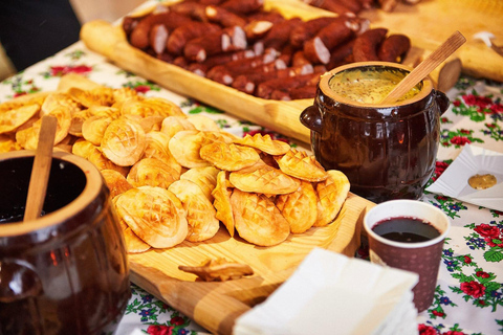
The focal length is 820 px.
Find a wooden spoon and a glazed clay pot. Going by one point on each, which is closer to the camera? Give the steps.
Wooden spoon: pixel (41, 169), depth ≈ 70.5 cm
Glazed clay pot: pixel (377, 136), depth ≈ 84.2 cm
Compare the depths: 70.5 < 84.2
Answer: wooden spoon
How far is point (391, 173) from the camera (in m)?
0.863
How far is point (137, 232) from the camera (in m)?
0.808
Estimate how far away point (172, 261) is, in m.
0.820
